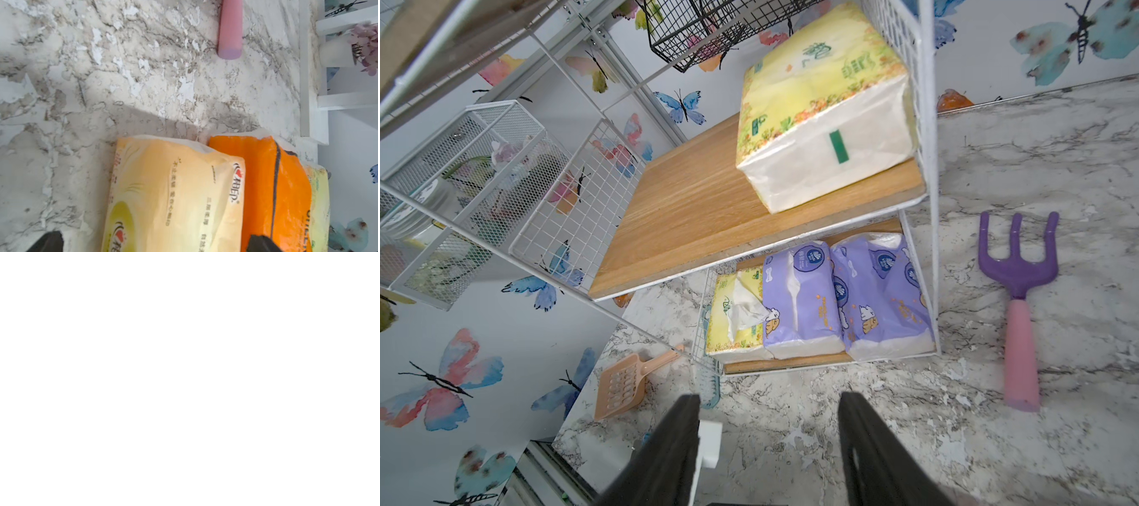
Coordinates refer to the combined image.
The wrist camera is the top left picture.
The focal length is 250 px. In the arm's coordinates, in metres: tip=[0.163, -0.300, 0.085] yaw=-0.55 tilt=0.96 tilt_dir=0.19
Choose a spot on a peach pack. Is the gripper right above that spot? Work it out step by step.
Peach pack: pixel (165, 225)
Where the gripper would land: (63, 209)
Gap right in the image ~ 0.034 m
Gap up in the image ~ -0.005 m
Image right, in the arm's axes = (cos(yaw), sin(yaw)) = (cos(-0.55), sin(-0.55)) = (0.853, -0.523)
Image up, in the arm's axes = (-sin(yaw), cos(yaw)) = (0.523, 0.853)
Move = gap right * image right + gap up * image up = 0.034 * (0.853, -0.523) + (-0.005) * (0.523, 0.853) = (0.026, -0.022) m
Target = tip + move = (0.163, -0.300) + (0.026, -0.022) = (0.189, -0.322) m
Distance to move = sqrt(0.026**2 + (-0.022)**2) = 0.034 m
Lined up (within 0.02 m)? 0.034 >= 0.02, so no
